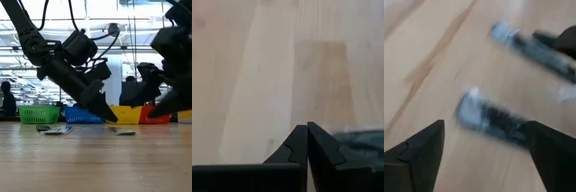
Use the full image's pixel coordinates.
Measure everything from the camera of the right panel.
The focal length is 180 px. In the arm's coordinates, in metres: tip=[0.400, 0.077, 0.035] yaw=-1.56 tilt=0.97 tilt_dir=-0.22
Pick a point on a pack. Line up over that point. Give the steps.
Pack: at (490, 117)
Going straight down, the gripper lands at: (465, 144)
Gap right in the image ≈ 0.023 m
Gap up in the image ≈ 0.026 m
Image right, in the arm's axes = (cos(yaw), sin(yaw)) = (cos(-1.56), sin(-1.56)) = (0.011, -1.000)
Image up, in the arm's axes = (-sin(yaw), cos(yaw)) = (1.000, 0.011)
Move = gap right × image right + gap up × image up = 0.023 × (0.011, -1.000) + 0.026 × (1.000, 0.011) = (0.026, -0.023) m
Target = tip + move = (0.400, 0.077) + (0.026, -0.023) = (0.426, 0.054) m
Distance to move = √(0.026² + (-0.023)²) = 0.035 m
Already lined up (within 0.02 m)? 0.035 ≥ 0.02, so no
